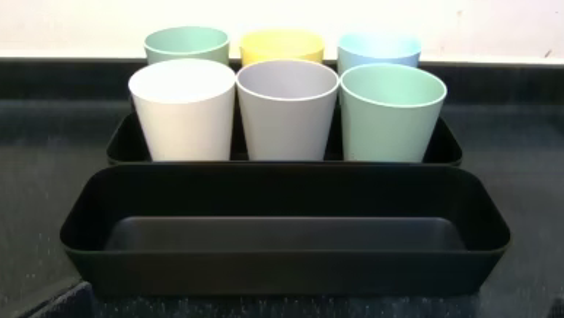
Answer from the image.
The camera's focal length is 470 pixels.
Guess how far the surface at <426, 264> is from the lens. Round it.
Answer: I'd say 0.26m.
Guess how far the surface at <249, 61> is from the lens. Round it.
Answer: I'd say 0.39m.
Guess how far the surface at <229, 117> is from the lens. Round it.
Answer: I'd say 0.36m.
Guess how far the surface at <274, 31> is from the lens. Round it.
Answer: I'd say 0.41m.
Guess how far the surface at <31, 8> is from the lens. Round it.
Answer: I'd say 0.45m.
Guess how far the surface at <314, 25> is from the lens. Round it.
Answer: I'd say 0.46m.
